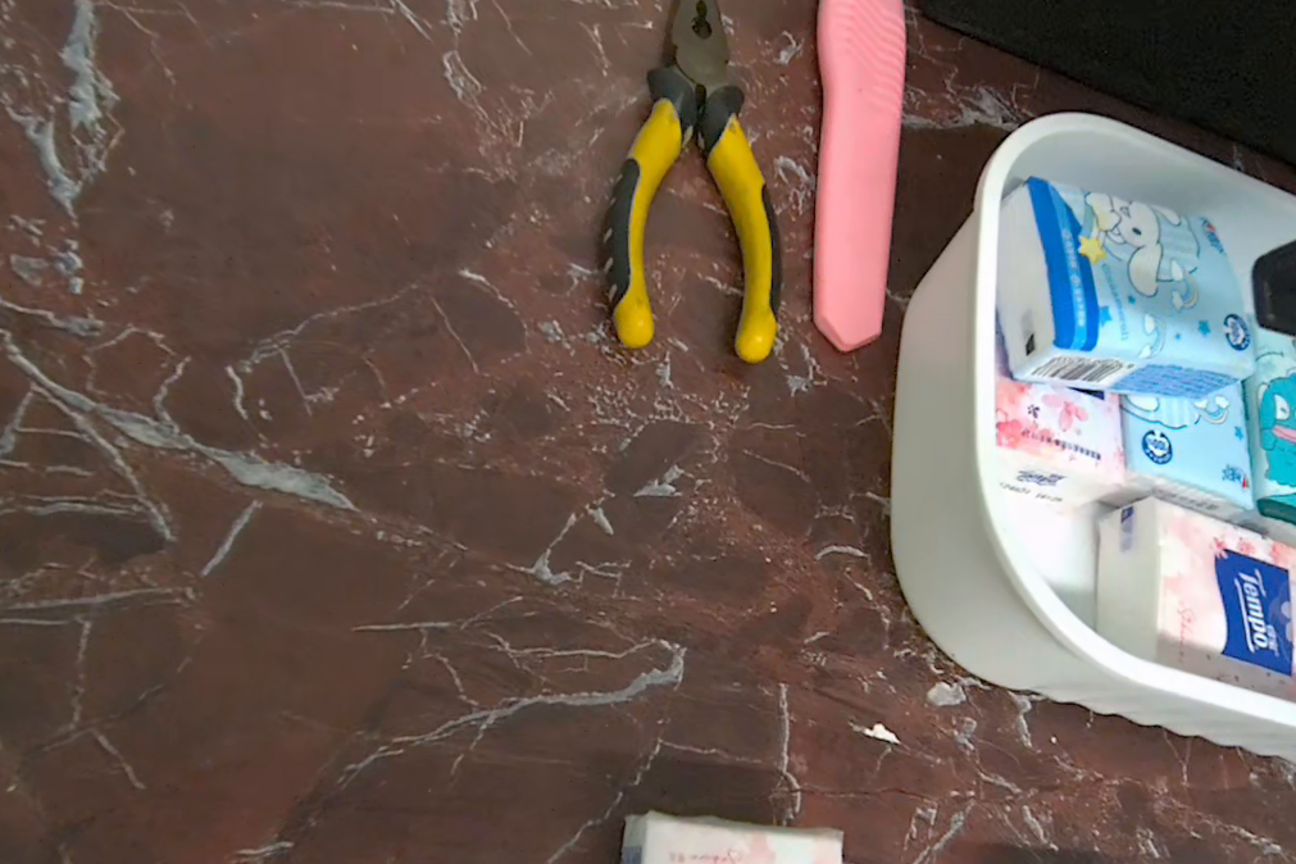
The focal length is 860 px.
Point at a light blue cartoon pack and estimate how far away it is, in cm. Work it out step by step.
Position in the image: (1123, 290)
Edges: (1113, 389), (1139, 202)
Size in the image = √((1139 − 1113)² + (389 − 202)²) = 189 px
True size ≈ 5.4 cm
Distance = focal length × true size / size in the image = 860 × 5.4 / 189 = 24.6 cm
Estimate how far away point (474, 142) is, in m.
0.272
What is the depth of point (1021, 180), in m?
0.258
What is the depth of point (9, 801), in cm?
19.0
